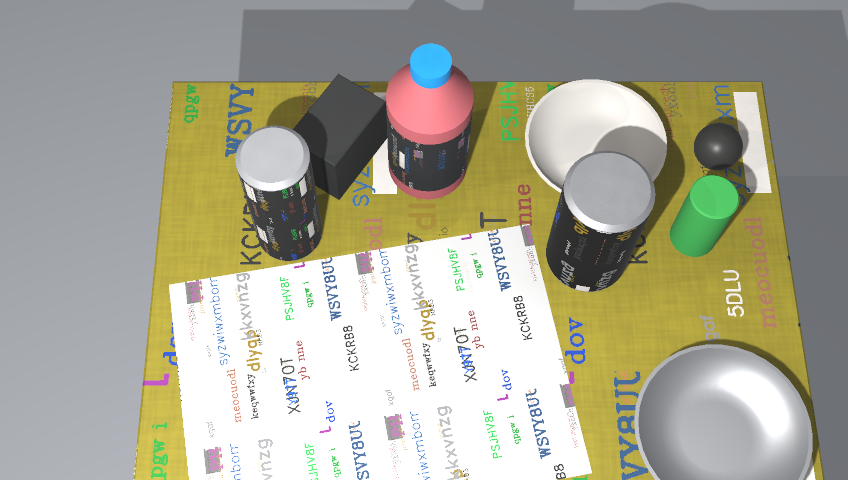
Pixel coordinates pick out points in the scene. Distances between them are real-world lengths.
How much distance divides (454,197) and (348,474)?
0.246 m

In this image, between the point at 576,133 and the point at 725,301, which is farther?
the point at 576,133

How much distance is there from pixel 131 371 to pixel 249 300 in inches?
31.79

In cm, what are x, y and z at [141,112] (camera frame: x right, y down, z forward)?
(-45.9, -20.7, 180.9)

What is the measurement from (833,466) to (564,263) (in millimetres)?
915

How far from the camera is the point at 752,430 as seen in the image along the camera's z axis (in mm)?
847

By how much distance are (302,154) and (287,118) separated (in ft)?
0.574

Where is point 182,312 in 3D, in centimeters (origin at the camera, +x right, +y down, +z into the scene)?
(-19.2, 5.8, 88.4)

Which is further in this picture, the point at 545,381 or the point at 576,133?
the point at 576,133

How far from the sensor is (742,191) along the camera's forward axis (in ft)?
3.068

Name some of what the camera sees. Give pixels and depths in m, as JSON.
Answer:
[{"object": "can", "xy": [280, 191], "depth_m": 0.787}]

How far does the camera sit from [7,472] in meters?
1.566

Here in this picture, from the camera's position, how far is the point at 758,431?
2.777 ft

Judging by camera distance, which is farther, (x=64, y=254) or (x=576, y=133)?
(x=64, y=254)

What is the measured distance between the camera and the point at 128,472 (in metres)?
1.568

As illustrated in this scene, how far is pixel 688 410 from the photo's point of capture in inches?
33.56

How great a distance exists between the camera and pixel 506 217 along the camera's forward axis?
922mm

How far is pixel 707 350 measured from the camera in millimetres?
852
